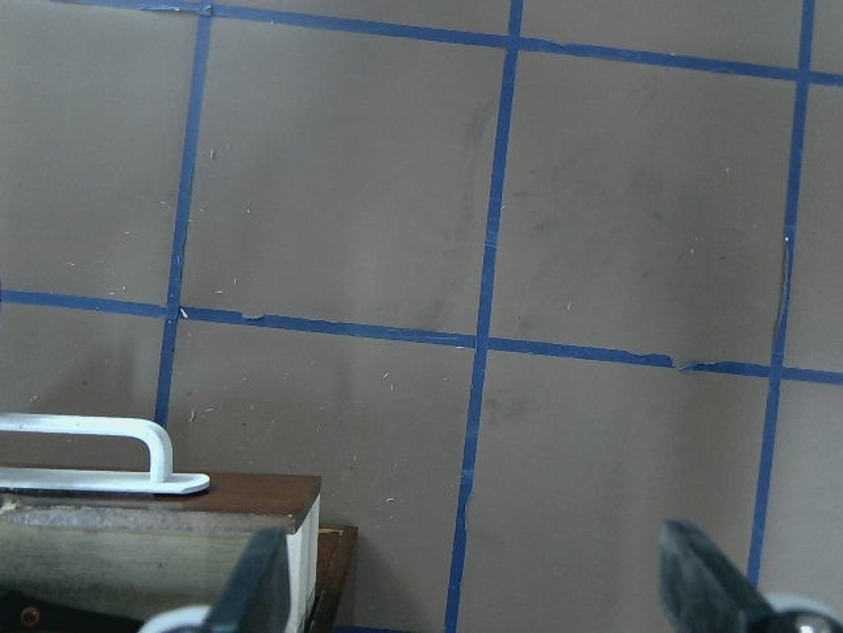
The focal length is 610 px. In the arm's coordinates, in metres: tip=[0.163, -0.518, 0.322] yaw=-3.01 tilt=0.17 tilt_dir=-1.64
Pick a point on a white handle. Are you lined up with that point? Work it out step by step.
White handle: at (148, 431)
Going straight down, the gripper lands at: (430, 416)
Offset right in the image: about -0.168 m
Offset up in the image: about 0.008 m (measured in the arm's xy plane; from this camera angle, the point appears below the landing spot)
Image right, in the arm's axes = (cos(yaw), sin(yaw)) = (cos(-3.01), sin(-3.01)) = (-0.991, -0.131)
Image up, in the arm's axes = (-sin(yaw), cos(yaw)) = (0.131, -0.991)
Move = offset right * image right + offset up * image up = -0.168 * (-0.991, -0.131) + 0.008 * (0.131, -0.991) = (0.168, 0.014) m
Goal = tip + move = (0.163, -0.518) + (0.168, 0.014) = (0.331, -0.504) m
Distance to move = sqrt(0.168^2 + 0.014^2) = 0.169 m
Lined up (within 0.02 m)? 0.169 >= 0.02, so no
